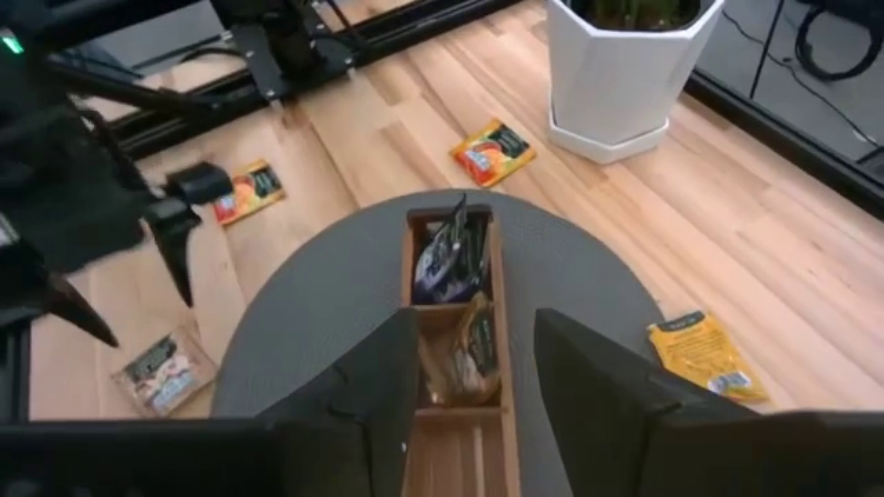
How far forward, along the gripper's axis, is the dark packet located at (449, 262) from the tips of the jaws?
8.2 inches.
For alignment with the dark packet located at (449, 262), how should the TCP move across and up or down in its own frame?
0.1 inches to the left, 2.7 inches down.
